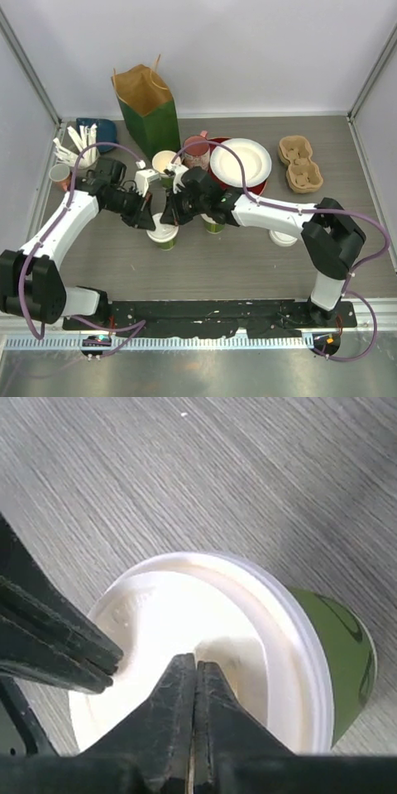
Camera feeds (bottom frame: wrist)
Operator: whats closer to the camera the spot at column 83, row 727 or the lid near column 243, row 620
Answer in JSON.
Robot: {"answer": "lid near column 243, row 620"}
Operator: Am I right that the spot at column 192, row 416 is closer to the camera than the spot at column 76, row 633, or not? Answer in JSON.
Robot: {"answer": false}
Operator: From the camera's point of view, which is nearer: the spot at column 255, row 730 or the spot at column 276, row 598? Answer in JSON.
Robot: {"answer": "spot at column 255, row 730"}
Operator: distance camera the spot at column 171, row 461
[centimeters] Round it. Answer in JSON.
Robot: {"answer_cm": 29}
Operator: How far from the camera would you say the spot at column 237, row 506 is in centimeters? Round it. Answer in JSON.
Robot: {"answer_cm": 27}
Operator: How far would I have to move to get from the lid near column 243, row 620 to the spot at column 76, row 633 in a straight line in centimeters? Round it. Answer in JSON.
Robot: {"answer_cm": 4}
